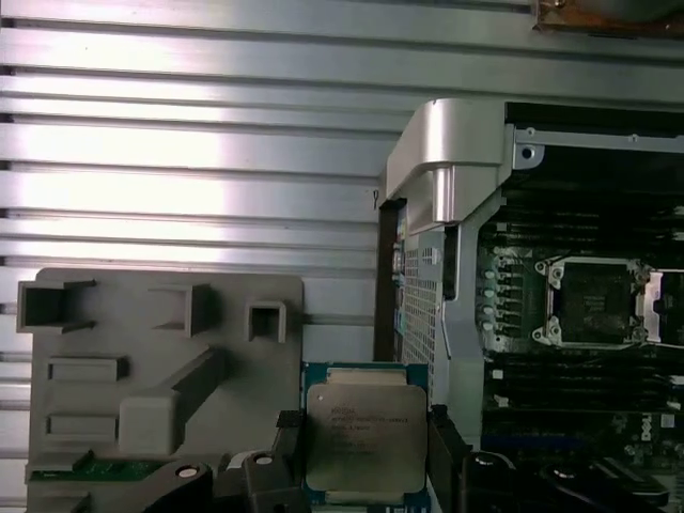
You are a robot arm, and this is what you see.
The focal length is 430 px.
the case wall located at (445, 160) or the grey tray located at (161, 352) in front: the case wall
